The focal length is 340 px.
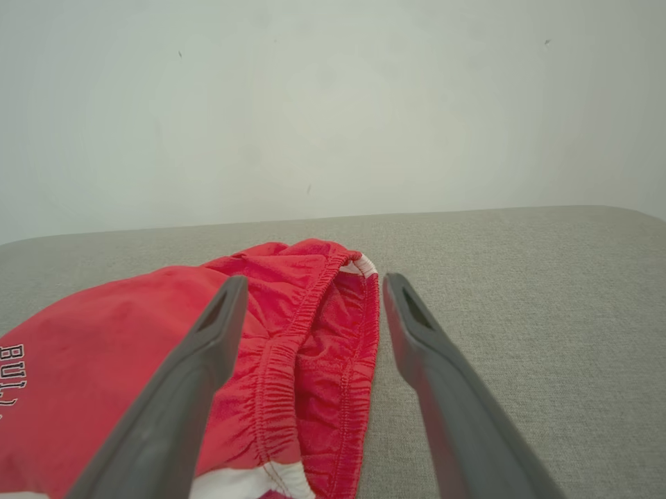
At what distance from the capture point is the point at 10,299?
35.5 centimetres

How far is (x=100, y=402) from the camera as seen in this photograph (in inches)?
7.74

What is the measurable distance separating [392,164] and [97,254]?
0.477m

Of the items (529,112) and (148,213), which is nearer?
(529,112)

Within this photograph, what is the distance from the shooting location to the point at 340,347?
224 millimetres

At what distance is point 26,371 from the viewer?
226 mm

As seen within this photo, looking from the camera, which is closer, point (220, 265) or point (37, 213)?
point (220, 265)

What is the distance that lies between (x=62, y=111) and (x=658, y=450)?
912mm

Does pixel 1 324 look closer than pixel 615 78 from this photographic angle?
Yes

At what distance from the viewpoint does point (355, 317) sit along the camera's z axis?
0.828 ft

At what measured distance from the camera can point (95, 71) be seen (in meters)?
0.609

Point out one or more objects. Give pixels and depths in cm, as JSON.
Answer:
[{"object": "waistband", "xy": [277, 360], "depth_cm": 17.2}]

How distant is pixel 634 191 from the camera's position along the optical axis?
0.578 meters

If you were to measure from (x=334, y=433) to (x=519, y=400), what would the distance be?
112 millimetres

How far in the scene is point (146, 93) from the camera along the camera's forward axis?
2.012 feet

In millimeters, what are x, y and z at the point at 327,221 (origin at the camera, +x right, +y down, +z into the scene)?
(-6, -38, 474)

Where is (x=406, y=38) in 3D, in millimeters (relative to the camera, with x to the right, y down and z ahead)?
(114, -320, 537)

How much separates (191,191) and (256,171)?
145 mm
